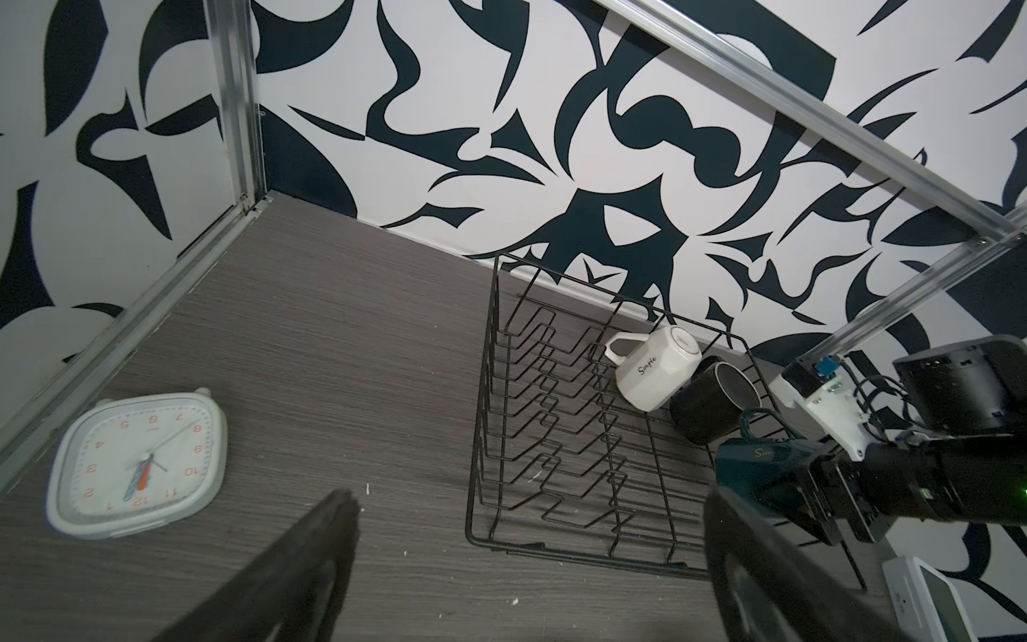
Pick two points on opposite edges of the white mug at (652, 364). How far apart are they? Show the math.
Actual size ≈ 12.3 cm
Edges: (616, 379), (698, 346)
Apparent size = √((698 - 616)² + (379 - 346)²) = 88 px
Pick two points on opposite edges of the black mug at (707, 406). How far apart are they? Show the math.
Actual size ≈ 12.3 cm
Edges: (681, 433), (741, 372)
Apparent size = √((741 - 681)² + (433 - 372)²) = 86 px
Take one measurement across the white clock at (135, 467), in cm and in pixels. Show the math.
Actual size ≈ 9.7 cm
Edges: (127, 399), (144, 530)
Apparent size = √((144 - 127)² + (530 - 399)²) = 132 px
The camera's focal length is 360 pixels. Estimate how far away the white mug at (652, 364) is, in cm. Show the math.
Depth = focal length × actual size / apparent size = 360 × 12.3 / 88 = 50.3 cm
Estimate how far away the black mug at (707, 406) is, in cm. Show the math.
Depth = focal length × actual size / apparent size = 360 × 12.3 / 86 = 51.5 cm
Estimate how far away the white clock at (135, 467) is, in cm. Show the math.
Depth = focal length × actual size / apparent size = 360 × 9.7 / 132 = 26.5 cm
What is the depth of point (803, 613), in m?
0.060
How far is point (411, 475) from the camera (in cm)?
38.4
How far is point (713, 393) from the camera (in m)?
0.505
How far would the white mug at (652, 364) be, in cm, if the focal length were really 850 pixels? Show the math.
Depth = focal length × actual size / apparent size = 850 × 12.3 / 88 = 118.8 cm
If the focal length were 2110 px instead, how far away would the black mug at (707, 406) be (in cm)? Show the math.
Depth = focal length × actual size / apparent size = 2110 × 12.3 / 86 = 301.8 cm
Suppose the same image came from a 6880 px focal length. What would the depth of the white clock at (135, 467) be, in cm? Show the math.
Depth = focal length × actual size / apparent size = 6880 × 9.7 / 132 = 505.6 cm
